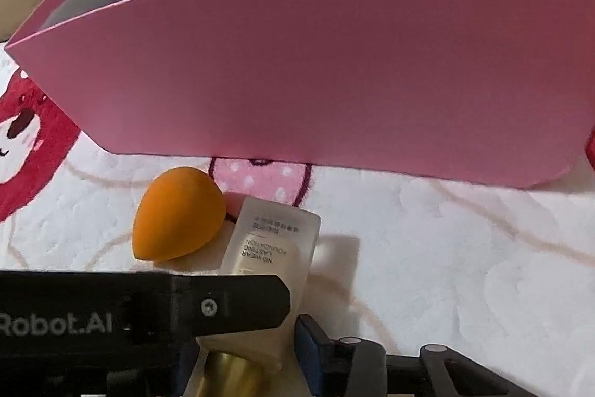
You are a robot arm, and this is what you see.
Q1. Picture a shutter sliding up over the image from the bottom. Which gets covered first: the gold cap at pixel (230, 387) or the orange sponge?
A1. the gold cap

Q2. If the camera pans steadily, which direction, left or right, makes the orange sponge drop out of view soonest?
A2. right

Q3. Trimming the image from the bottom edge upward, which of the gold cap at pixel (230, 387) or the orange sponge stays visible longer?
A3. the orange sponge

